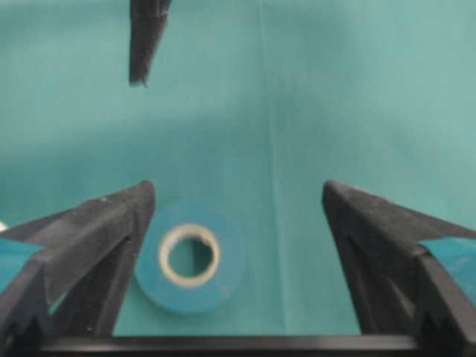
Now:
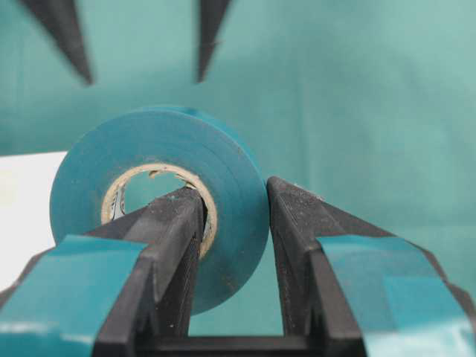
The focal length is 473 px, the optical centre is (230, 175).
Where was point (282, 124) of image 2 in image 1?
[243, 193]
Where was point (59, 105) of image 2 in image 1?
out of view
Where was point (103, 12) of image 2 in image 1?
[37, 63]
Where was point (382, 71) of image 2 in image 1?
[361, 134]
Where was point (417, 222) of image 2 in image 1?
hidden
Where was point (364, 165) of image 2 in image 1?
hidden
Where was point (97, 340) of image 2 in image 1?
on the gripper
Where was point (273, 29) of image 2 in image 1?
[233, 86]
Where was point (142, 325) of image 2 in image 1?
on the gripper
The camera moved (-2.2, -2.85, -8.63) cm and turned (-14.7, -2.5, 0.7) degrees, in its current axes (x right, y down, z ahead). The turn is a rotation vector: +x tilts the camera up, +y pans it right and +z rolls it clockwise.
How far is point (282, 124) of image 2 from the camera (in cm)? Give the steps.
In image 1: (243, 193)
Lens distortion: small
Without the rotation = (243, 193) rotated by (14.7, 2.5, -0.7) degrees = (264, 70)
Disparity in y = 70 - 124 = -54 px
Pixels from centre = 70 - 175 = -105 px
Depth = (focal length × move down - pixels from centre × move ahead) / disparity = (473 × (-2.85) - (-105) × (-8.63)) / (-54) = (-1348.05 - 906.15) / (-54) = -2254.2 / (-54) = 41.7 cm
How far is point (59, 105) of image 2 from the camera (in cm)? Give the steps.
In image 1: out of view, so can't triangulate
Estimated depth ≈ 42.0 cm
